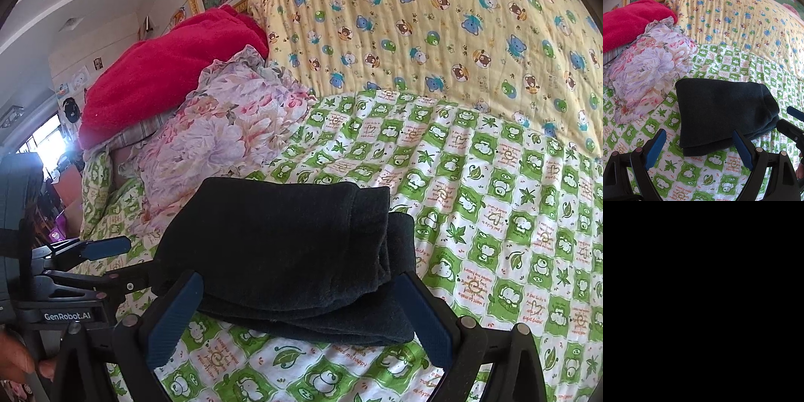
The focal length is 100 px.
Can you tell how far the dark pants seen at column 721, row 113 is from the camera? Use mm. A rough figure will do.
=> 167 millimetres
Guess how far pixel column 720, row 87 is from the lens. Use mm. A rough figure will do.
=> 198 millimetres
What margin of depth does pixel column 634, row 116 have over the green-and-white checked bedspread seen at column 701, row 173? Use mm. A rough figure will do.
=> 41 millimetres
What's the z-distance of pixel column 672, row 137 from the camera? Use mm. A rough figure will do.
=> 190 millimetres
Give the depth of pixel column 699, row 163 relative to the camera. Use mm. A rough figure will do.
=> 156 millimetres
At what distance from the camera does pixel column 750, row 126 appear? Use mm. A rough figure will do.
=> 163 millimetres
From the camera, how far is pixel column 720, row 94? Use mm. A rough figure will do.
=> 189 millimetres
